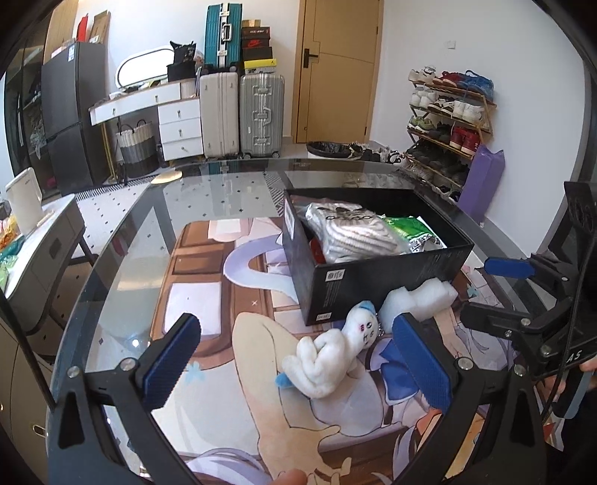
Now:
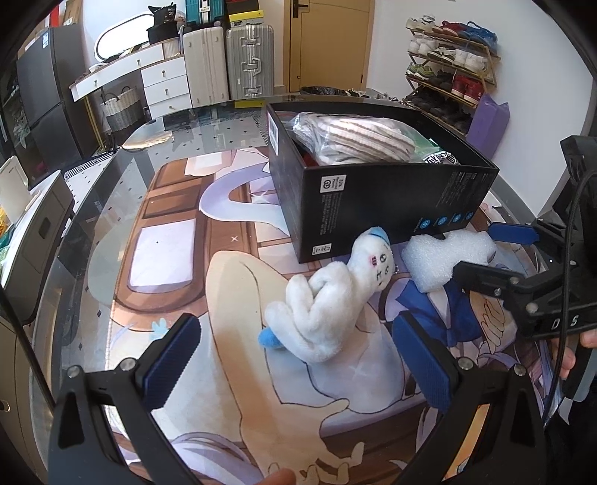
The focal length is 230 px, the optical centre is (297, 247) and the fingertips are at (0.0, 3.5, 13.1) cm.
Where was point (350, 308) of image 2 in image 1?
[342, 361]
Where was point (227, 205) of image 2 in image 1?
[247, 273]
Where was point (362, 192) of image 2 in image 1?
[356, 277]
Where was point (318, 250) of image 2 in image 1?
[321, 317]
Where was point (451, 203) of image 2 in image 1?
[430, 276]
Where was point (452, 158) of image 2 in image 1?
[434, 237]
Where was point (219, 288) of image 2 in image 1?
[243, 342]
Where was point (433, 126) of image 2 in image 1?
[423, 204]
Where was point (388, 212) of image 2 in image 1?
[375, 289]
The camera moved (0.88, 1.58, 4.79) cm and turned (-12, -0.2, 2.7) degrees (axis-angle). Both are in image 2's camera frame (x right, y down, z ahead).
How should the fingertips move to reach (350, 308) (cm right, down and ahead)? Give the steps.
Match in image 1: (342, 361)
Lens distortion: too large to triangulate
Depth by eye: about 10.6 cm
Right of the camera = (x - centre x) * depth / focal length = (350 - 297) * 10.6 / 230 = 2.4 cm
Down from the camera = (y - centre y) * depth / focal length = (308 - 247) * 10.6 / 230 = 2.8 cm
Offset = (right, down, depth) - fingertips = (2.4, 2.8, 10.6) - (0.0, 3.5, 13.1) = (2.4, -0.7, -2.5) cm
Between the fingers? maybe
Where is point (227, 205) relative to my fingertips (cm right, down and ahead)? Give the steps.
Match in image 1: (247, 273)
Lens distortion: too large to triangulate
Depth by eye: about 19.0 cm
Right of the camera: about -6.1 cm
Down from the camera: about -3.7 cm
Offset = (right, down, depth) - fingertips = (-6.1, -3.7, 19.0) - (0.0, 3.5, 13.1) = (-6.1, -7.2, 5.9) cm
Between the fingers? no
